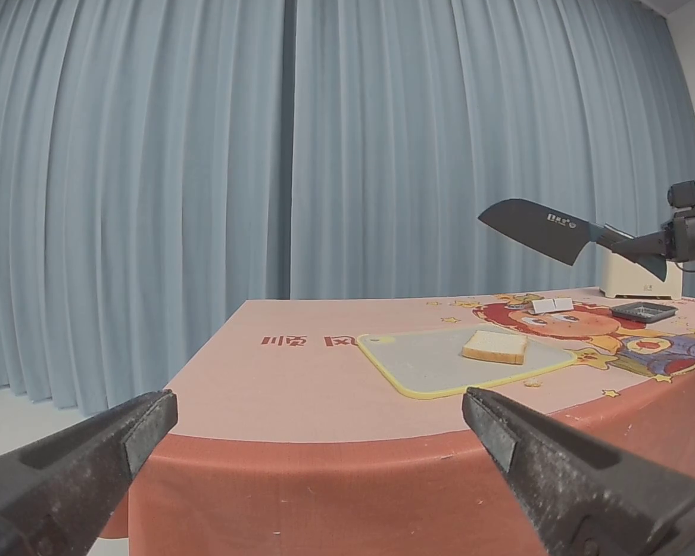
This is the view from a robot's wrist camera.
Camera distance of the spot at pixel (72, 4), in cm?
88.6 cm.
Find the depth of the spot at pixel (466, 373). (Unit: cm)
33.9 cm.
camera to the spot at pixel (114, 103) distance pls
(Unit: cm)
103.3 cm.
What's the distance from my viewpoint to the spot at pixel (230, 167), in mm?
1144 mm.
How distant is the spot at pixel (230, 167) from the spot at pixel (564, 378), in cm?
124.0 cm.
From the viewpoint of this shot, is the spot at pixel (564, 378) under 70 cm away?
Yep.
